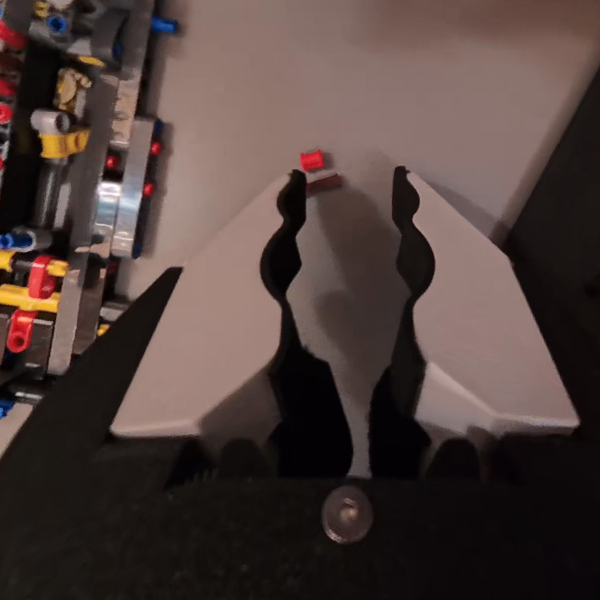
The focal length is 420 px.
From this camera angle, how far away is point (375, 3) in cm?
13.9

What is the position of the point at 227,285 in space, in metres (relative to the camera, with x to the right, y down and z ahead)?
(-0.015, -0.004, 0.093)

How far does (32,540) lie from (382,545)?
4.3cm

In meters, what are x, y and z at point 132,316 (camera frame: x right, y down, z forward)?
(-0.032, 0.002, 0.089)

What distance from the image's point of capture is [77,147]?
0.158 m

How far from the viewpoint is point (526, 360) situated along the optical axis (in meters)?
0.072

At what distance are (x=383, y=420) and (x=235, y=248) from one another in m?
0.097

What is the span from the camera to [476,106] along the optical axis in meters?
0.139

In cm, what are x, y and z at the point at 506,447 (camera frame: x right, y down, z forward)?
(3.1, 2.1, 6.3)

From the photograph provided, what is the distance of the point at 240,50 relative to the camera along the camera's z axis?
15.3 centimetres

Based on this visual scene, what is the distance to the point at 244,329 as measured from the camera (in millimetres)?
83

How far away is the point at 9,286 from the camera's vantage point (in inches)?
6.91

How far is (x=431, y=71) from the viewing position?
0.140 meters

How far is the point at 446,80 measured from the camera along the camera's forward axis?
0.139m
